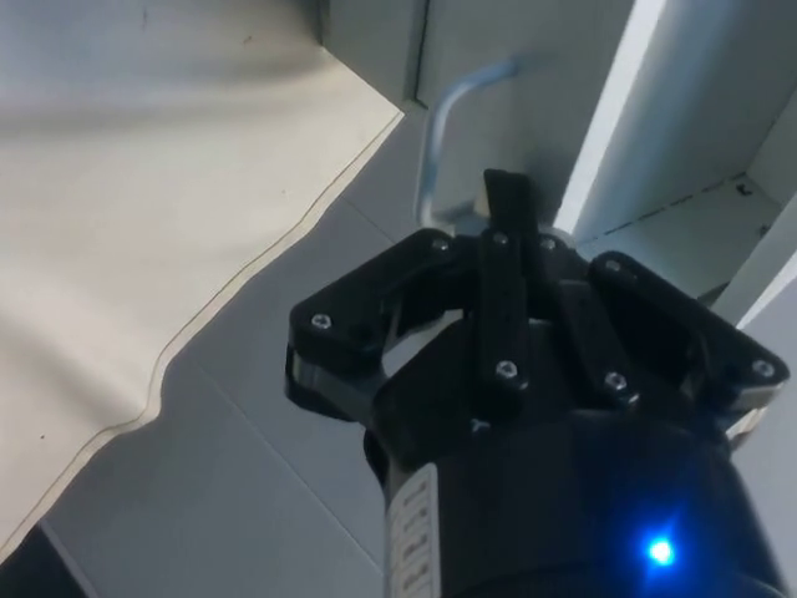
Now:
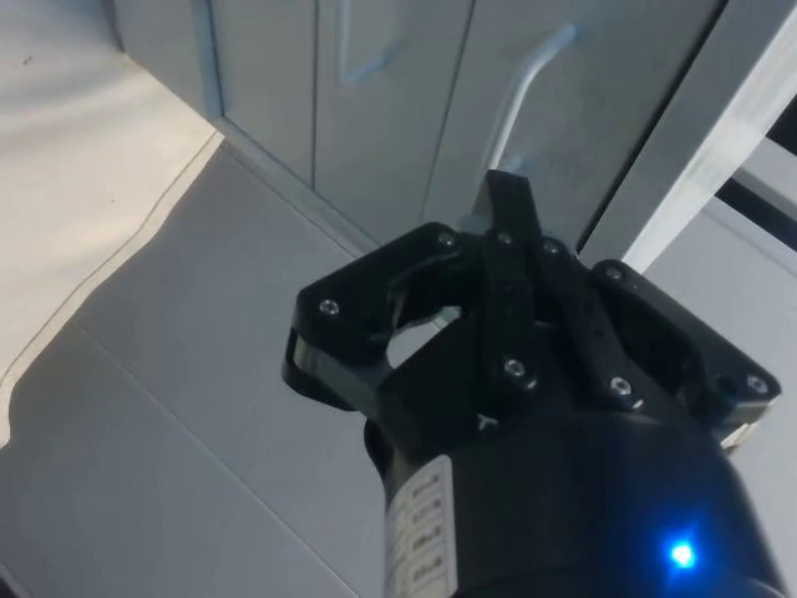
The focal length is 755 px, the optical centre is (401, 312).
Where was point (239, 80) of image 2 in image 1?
[441, 59]
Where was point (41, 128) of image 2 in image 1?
[244, 108]
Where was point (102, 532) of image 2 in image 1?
[193, 551]
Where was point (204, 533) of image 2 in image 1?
[293, 561]
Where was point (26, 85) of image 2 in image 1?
[242, 63]
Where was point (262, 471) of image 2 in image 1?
[354, 502]
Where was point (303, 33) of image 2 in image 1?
out of view
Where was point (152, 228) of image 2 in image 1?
[309, 225]
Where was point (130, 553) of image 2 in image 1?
[218, 575]
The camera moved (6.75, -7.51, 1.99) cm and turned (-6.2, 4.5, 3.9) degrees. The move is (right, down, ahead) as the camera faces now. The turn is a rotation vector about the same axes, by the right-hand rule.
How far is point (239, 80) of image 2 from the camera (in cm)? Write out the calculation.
Same point in image 1: (441, 59)
Lens distortion: small
Without the rotation = (441, 59) rotated by (6.2, -4.5, -3.9) degrees = (361, -36)
Shift in x = 361 - 239 = 122 px
Pixels from centre = 361 - 401 = -40 px
Depth = (focal length * move right - pixels from centre * move ahead) / shift = (755 * 6.75 - (-40) * 1.99) / 122 = (5096.25 - (-79.6)) / 122 = 5175.85 / 122 = 42.4 cm
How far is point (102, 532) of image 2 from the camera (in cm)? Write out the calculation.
Same point in image 1: (193, 551)
Lens distortion: small
Without the rotation = (193, 551) rotated by (6.2, -4.5, -3.9) degrees = (149, 484)
Shift in y = 484 - 532 = -48 px
Pixels from centre = 484 - 312 = 172 px
Depth = (focal length * move down - pixels from centre * move ahead) / shift = (755 * (-7.51) - 172 * 1.99) / (-48) = (-5670.05 - 342.28) / (-48) = -6012.33 / (-48) = 125.3 cm
